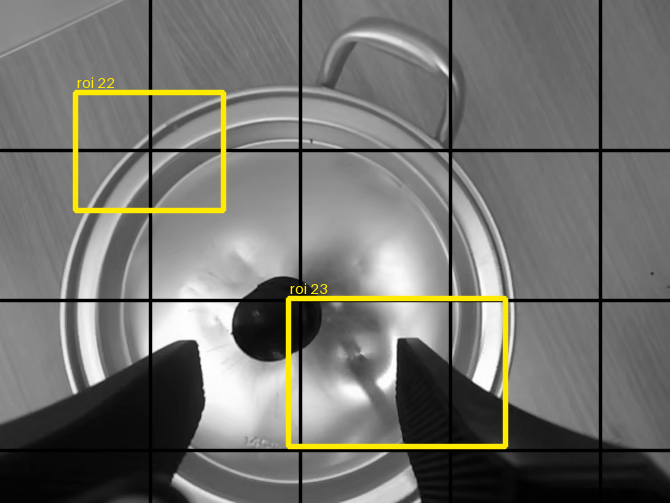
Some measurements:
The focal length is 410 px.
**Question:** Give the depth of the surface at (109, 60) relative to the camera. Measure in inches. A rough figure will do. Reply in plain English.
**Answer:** It's about 9 in away.

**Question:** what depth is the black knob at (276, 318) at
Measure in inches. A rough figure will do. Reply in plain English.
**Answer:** Its depth is about 5 in.

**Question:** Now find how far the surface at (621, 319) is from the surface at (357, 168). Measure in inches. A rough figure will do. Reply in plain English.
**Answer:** 7 in or so.

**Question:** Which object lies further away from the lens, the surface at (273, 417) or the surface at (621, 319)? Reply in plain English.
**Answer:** The surface at (621, 319) is further away.

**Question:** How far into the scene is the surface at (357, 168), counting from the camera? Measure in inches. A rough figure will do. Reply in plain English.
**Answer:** It's roughly 6 in from the lens.

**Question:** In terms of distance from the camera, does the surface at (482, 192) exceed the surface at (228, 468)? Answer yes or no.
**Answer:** Yes.

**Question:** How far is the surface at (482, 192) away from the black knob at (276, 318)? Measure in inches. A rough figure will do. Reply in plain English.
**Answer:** Roughly 6 in.

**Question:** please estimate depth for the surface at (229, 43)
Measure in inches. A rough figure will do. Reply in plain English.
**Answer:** I'd estimate 9 in.

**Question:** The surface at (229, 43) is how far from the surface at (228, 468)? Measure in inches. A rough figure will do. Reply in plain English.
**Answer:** About 8 in apart.

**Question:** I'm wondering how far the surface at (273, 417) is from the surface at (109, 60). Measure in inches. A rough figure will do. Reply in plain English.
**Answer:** Roughly 9 in.

